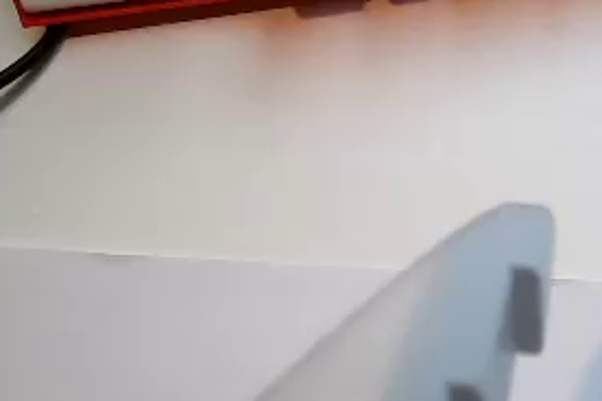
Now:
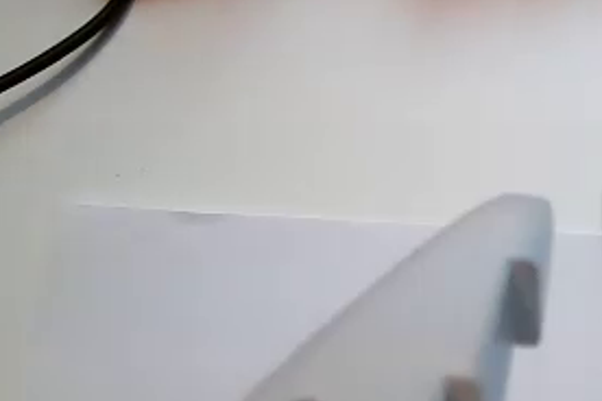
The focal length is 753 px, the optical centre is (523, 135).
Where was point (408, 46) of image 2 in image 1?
[340, 93]
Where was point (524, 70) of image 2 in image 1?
[452, 118]
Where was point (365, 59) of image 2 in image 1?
[296, 105]
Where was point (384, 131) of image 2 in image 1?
[314, 175]
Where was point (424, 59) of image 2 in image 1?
[355, 106]
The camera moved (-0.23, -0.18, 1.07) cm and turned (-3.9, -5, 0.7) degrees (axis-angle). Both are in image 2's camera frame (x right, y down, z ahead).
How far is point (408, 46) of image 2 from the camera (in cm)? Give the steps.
Match in image 1: (340, 93)
Lens distortion: small
With the camera's turn undone = (340, 93) rotated by (3.9, 5, -0.7) degrees = (407, 44)
Parallax in y = 44 − 46 = -2 px, too small to triangulate
Depth by eye ≈ 24.1 cm
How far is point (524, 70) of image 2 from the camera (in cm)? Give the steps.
Match in image 1: (452, 118)
Lens distortion: small
With the camera's turn undone = (452, 118) rotated by (3.9, 5, -0.7) degrees = (517, 67)
Parallax in x = 517 − 524 = -7 px, too small to triangulate
Depth by eye ≈ 23.7 cm
